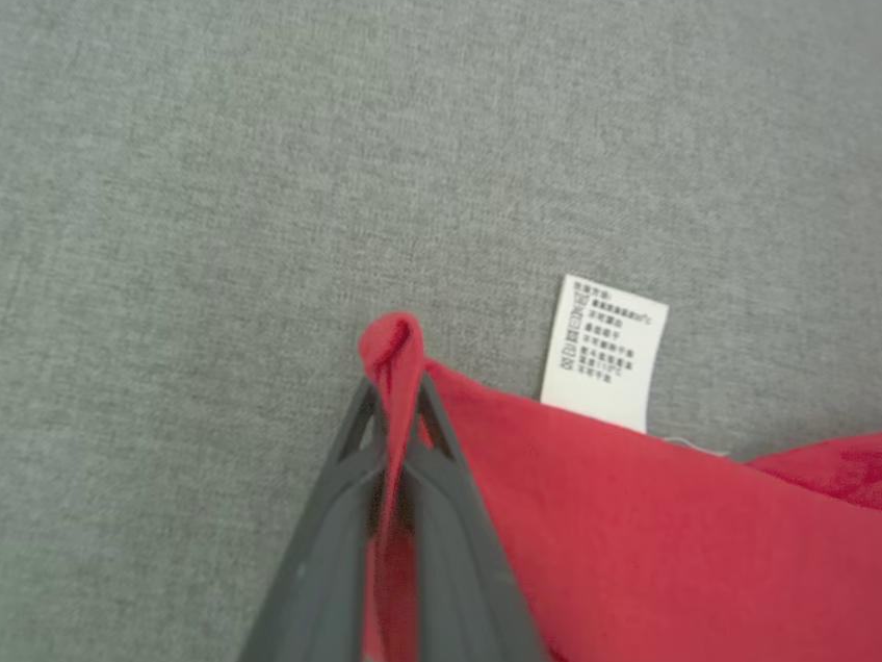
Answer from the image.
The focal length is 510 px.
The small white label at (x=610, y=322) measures 2.4 cm across.
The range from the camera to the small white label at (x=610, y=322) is 11.1 cm.
